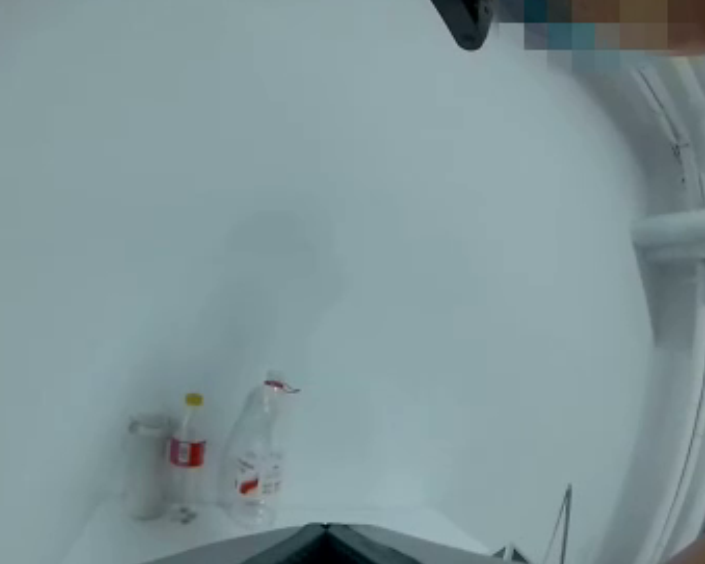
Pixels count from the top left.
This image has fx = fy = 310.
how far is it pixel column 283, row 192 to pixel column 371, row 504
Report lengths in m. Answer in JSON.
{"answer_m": 0.760}

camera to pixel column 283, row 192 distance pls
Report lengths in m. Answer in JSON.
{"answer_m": 0.674}

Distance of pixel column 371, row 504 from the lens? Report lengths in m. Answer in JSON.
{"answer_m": 0.641}

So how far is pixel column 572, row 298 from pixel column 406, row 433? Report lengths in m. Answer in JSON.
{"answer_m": 0.874}

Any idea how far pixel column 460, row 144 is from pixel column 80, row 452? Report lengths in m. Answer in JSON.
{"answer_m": 1.214}

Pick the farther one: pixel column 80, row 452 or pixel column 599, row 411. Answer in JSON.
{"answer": "pixel column 599, row 411"}

